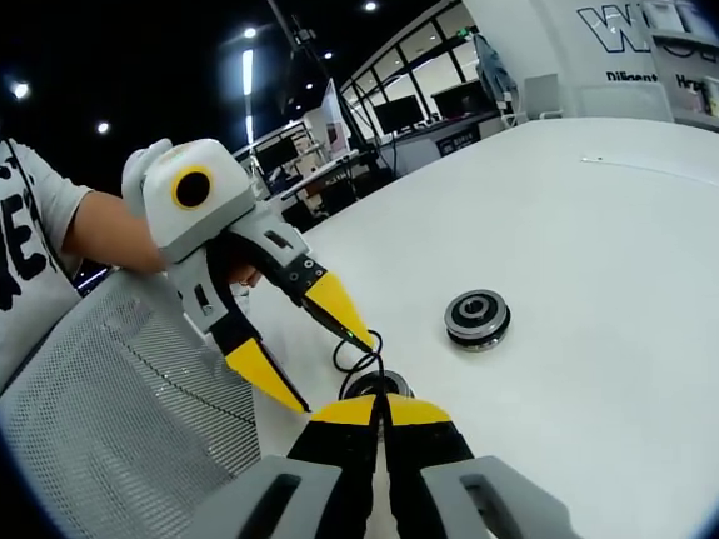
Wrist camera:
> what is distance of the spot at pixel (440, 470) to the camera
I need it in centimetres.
about 4.9 cm
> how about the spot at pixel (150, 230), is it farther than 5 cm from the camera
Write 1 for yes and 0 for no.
1
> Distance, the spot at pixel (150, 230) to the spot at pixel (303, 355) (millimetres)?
about 167 mm
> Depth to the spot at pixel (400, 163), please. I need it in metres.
about 2.345 m
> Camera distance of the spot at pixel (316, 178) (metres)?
about 0.748 m
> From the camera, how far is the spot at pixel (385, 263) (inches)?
about 12.3 in
